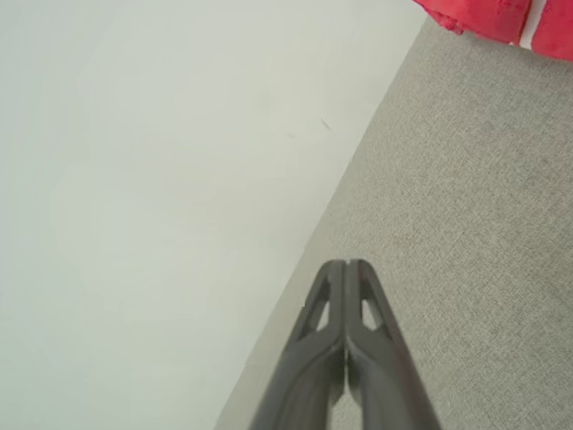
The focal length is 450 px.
Find out if the spot at pixel x=282, y=251 is farther than 44 centimeters from the camera
Return a boolean.
true
Find out if the spot at pixel x=323, y=57 is farther than 40 centimeters from the camera
Return a boolean.
true
Find out if the spot at pixel x=102, y=219 is farther than 200 centimeters from the camera
Return a boolean.
false
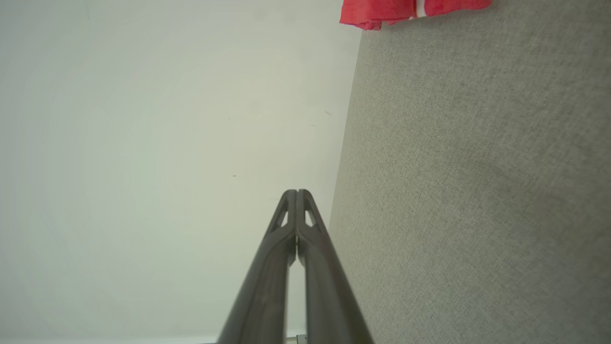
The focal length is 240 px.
Find out if the spot at pixel x=525, y=40 is farther than 30 centimeters from the camera
Return a boolean.
false
Find out if the spot at pixel x=254, y=181 is farther than 30 centimeters from the camera
Return a boolean.
true
Find out if the spot at pixel x=474, y=26 is farther than 30 centimeters from the camera
Return a boolean.
false
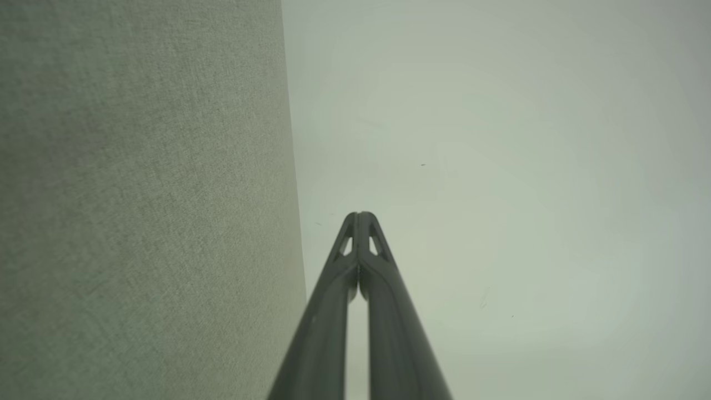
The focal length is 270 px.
Find out if the spot at pixel x=168, y=277 is farther than 10 centimeters from the camera
Return a boolean.
true
Find out if the spot at pixel x=250, y=238 is farther than 39 centimeters from the camera
Return a boolean.
false
Find out if the spot at pixel x=248, y=15 is farther than 33 centimeters from the camera
Return a boolean.
false
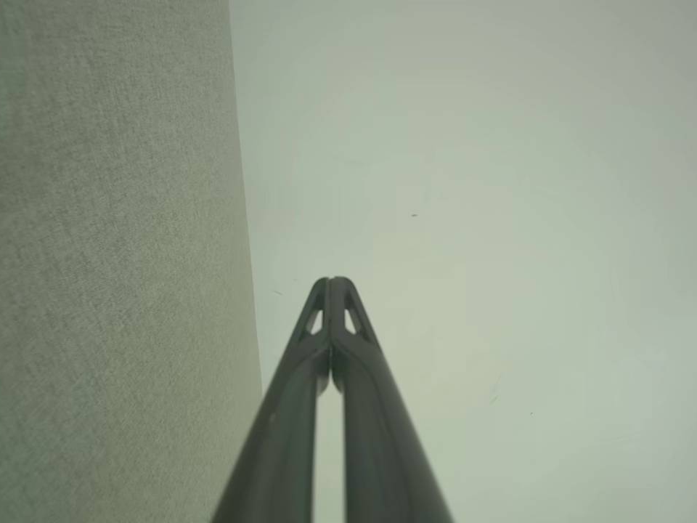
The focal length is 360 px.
Find out if the spot at pixel x=605, y=187 is farther than 100 centimeters from the camera
Return a boolean.
false
Find out if the spot at pixel x=611, y=349 is farther than 100 centimeters from the camera
Return a boolean.
false
Find out if the spot at pixel x=91, y=46 is farther than 20 centimeters from the camera
Return a boolean.
false
